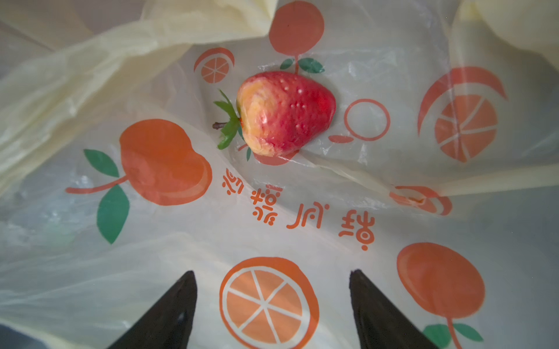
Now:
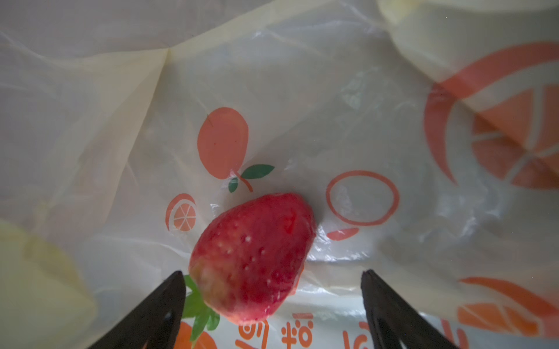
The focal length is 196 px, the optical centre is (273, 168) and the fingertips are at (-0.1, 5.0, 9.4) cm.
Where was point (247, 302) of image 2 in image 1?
[282, 126]
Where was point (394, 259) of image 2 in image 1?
[365, 166]
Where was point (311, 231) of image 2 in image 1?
[328, 123]
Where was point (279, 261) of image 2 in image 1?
[308, 120]
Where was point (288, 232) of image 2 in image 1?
[319, 109]
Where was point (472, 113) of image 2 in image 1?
[447, 102]
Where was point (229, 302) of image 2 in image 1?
[272, 117]
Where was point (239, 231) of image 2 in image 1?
[296, 83]
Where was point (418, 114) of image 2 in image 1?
[423, 90]
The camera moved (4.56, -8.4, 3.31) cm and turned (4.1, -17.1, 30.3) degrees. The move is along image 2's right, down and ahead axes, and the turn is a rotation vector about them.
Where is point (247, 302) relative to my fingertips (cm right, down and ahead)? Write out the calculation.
Same point in image 1: (282, 126)
Lens distortion: small
With the camera's turn undone = (282, 126) rotated by (-4.1, 17.1, -30.3) degrees = (320, 124)
Parallax in y = 124 - 302 = -178 px
Pixels from centre = 124 - 168 = -44 px
Depth = (focal length * move down - pixels from centre * move ahead) / parallax = (196 * (-8.4) - (-44) * 3.31) / (-178) = (-1646.4 - (-145.64)) / (-178) = -1500.76 / (-178) = 8.4 cm
Right of the camera ~ -1.1 cm
Down from the camera ~ 5.4 cm
From the fingertips = (right, down, depth) - fingertips = (-1.1, 5.4, 8.4) - (-0.1, 5.0, 9.4) = (-1.0, 0.4, -1.0) cm
Is that point where the fingertips would close? yes
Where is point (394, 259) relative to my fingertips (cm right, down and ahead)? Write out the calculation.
Same point in image 1: (365, 166)
Lens distortion: small
With the camera's turn undone = (365, 166) rotated by (-4.1, 17.1, -30.3) degrees = (433, 108)
Parallax in y = 108 - 259 = -151 px
Pixels from centre = 108 - 168 = -60 px
Depth = (focal length * move down - pixels from centre * move ahead) / parallax = (196 * (-8.4) - (-60) * 3.31) / (-151) = (-1646.4 - (-198.6)) / (-151) = -1447.8 / (-151) = 9.6 cm
Right of the camera ~ 5.9 cm
Down from the camera ~ 4.2 cm
From the fingertips = (right, down, depth) - fingertips = (5.9, 4.2, 9.6) - (-0.1, 5.0, 9.4) = (6.0, -0.8, 0.2) cm
Is that point where the fingertips would close? no
